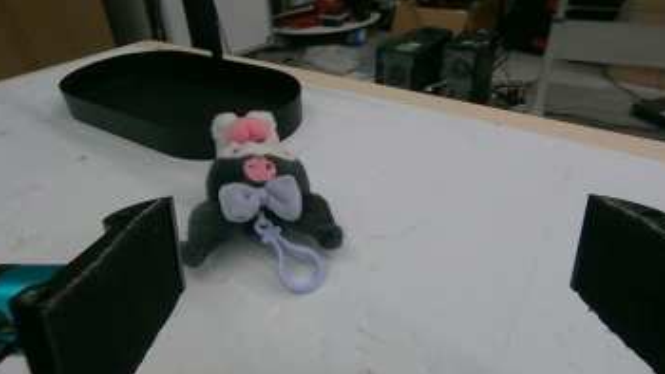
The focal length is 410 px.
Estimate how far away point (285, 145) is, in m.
0.373
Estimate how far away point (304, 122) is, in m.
0.408
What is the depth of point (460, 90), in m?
1.679
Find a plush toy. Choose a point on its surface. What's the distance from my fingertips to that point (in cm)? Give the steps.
Where the fingertips would meet: at (365, 218), depth: about 11.2 cm
Plush toy: at (261, 200), depth: about 23.5 cm
Ahead = object depth - fingertip depth = 23.5 - 11.2 = 12.3 cm
Right of the fingertips: about -5.0 cm
Down from the fingertips: about -0.3 cm
Straight-line distance = sqrt(ahead^2 + right^2 + down^2) = sqrt(12.3^2 + (-5.0)^2 + (-0.3)^2) = 13.3 cm
